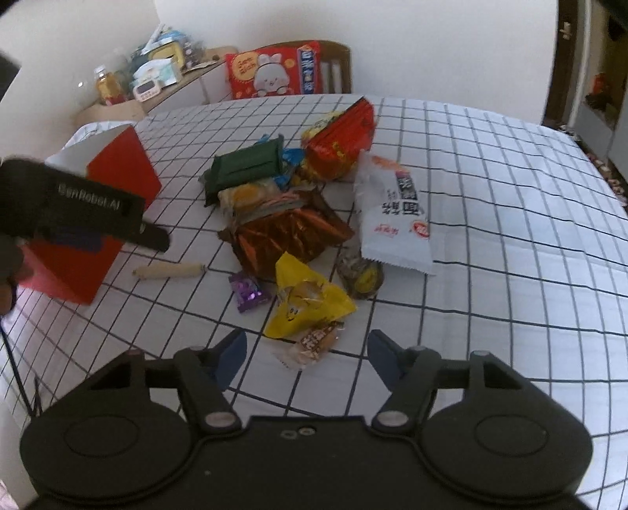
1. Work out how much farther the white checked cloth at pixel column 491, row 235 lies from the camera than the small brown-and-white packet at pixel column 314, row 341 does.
approx. 0.047 meters
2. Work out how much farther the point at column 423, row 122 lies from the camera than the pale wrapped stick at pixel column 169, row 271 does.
approx. 0.120 meters
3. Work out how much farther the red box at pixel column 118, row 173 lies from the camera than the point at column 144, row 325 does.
approx. 0.052 meters
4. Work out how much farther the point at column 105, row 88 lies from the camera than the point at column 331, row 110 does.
approx. 0.128 meters
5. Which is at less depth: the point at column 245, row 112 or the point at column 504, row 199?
the point at column 504, row 199
